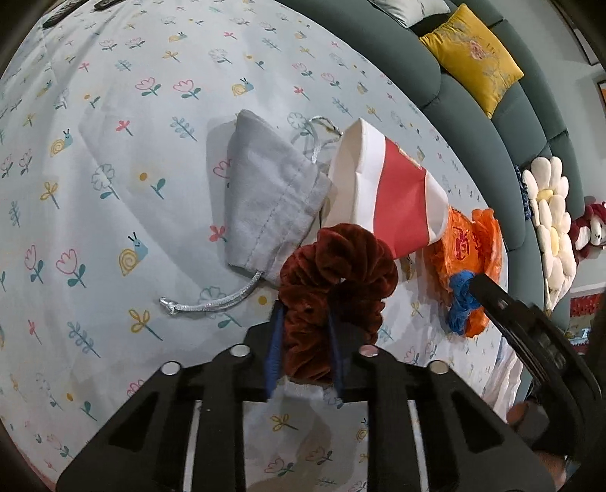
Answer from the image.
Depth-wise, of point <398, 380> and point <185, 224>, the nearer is point <398, 380>.
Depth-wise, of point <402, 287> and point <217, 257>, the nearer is point <217, 257>.
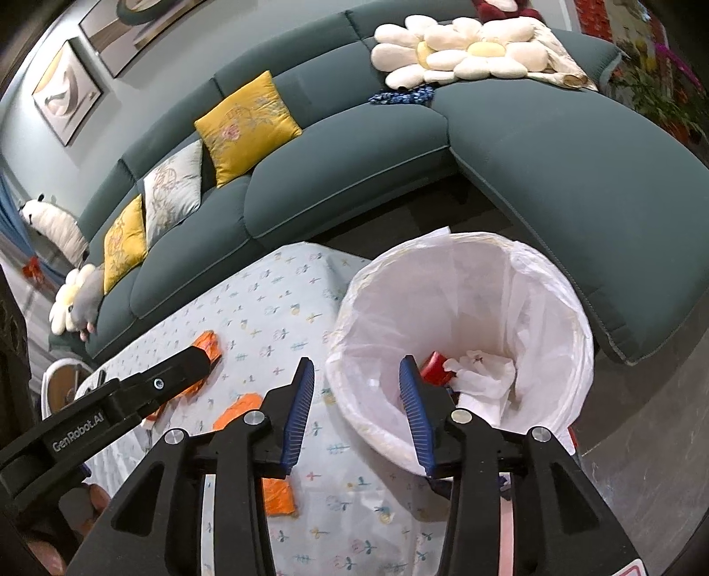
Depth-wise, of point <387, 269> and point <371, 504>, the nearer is point <371, 504>.
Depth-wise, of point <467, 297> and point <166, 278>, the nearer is point <467, 297>.
